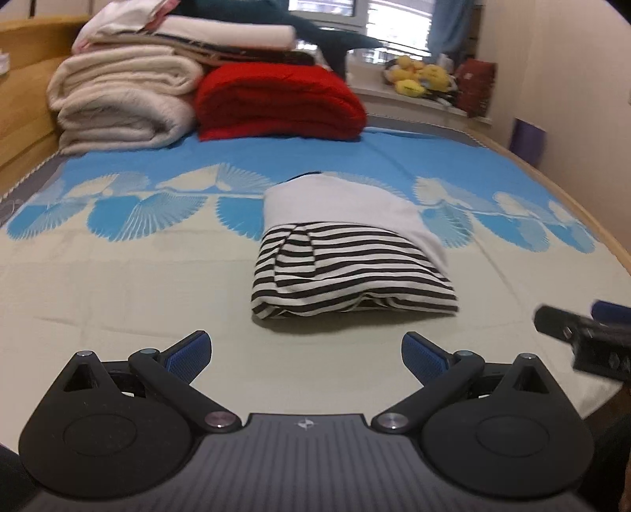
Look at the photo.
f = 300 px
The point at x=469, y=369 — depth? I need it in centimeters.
8 cm

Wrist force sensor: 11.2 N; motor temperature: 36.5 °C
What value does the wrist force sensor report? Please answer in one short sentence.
The wrist force sensor reports 11.2 N.

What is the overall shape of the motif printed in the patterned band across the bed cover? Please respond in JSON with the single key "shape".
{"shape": "fan-like seashell"}

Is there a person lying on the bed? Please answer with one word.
No

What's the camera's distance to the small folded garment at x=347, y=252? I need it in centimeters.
36 cm

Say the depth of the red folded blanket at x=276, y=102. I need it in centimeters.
82 cm

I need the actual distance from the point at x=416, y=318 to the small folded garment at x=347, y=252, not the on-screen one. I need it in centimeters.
13 cm

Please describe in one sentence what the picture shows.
The picture shows a black two-fingered gripper in front of a bed on which a folded striped garment lies, with stacked blankets and other folded textiles behind it.

